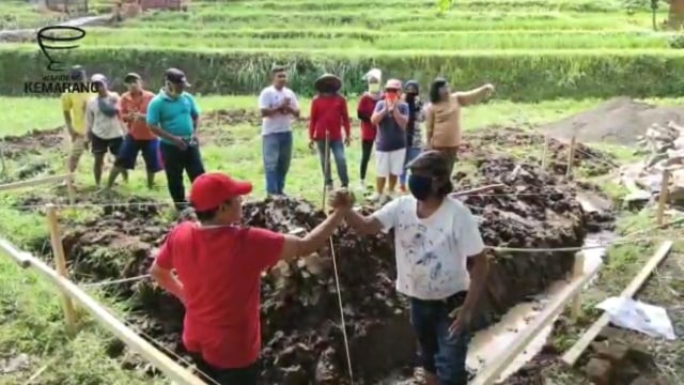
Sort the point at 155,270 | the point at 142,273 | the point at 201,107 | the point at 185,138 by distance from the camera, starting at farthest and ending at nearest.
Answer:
1. the point at 201,107
2. the point at 185,138
3. the point at 142,273
4. the point at 155,270

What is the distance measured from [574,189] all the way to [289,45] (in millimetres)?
14759

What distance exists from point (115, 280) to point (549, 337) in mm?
3266

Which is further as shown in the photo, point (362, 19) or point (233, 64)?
point (362, 19)

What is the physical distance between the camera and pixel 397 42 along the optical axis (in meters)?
22.5

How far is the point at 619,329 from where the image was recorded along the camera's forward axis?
217 inches

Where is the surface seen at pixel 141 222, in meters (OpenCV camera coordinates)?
(-1.84, 0.28, 7.00)

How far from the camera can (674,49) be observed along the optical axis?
20094 millimetres

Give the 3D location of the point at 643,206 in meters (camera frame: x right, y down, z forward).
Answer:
(3.65, 0.17, 9.21)

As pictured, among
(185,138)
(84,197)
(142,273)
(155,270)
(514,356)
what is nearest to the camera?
(155,270)

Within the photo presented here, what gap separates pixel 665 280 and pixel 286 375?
340cm

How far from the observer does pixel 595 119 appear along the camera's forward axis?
14.8m

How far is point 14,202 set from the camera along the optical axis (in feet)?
27.6

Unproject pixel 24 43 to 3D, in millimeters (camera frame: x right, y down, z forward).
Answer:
(-9917, -4650, 23766)

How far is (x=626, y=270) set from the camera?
267 inches

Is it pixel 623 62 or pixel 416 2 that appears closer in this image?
pixel 623 62

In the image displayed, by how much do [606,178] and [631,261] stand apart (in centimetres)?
429

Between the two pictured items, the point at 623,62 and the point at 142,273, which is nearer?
the point at 142,273

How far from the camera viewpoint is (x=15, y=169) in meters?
10.9

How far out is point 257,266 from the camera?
326 centimetres

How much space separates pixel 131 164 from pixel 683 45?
17182 millimetres

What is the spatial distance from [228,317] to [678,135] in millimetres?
10510

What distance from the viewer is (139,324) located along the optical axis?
548 centimetres
